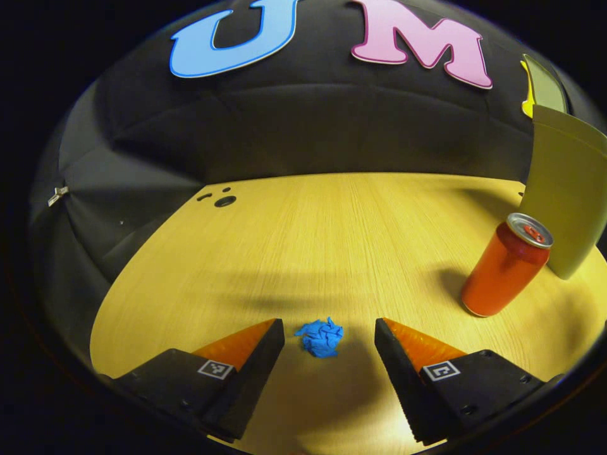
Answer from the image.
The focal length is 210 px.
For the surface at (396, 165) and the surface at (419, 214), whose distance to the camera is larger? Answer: That's the surface at (396, 165).
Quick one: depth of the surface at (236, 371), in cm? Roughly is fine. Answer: Looks like 7 cm.
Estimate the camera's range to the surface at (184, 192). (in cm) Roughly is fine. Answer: The camera is 52 cm from the surface at (184, 192).
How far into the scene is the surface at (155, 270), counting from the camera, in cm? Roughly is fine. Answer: Looks like 26 cm.
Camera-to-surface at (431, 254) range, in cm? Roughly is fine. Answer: 23 cm or so.
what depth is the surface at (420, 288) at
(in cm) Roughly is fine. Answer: The camera is 19 cm from the surface at (420, 288).
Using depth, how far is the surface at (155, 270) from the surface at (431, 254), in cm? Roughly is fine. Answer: It comes to 42 cm.
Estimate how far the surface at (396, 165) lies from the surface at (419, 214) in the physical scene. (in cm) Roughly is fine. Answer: About 20 cm.
